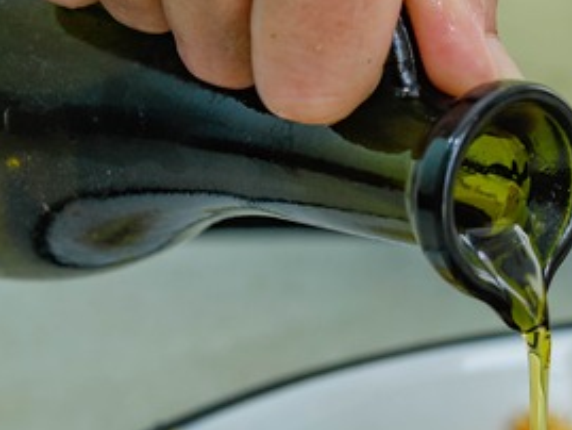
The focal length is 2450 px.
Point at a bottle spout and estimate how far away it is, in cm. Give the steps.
Location: (502, 194)
Endpoints: (494, 309), (513, 81)
Size in the image = √((513 − 494)² + (309 − 81)²) = 229 px
Actual size ≈ 4.2 cm
Depth = focal length × actual size / size in the image = 2450 × 4.2 / 229 = 44.9 cm
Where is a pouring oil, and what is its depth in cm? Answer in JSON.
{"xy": [530, 318], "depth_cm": 46.2}
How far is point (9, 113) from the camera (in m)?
0.481
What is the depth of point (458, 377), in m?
0.612
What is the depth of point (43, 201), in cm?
49.1
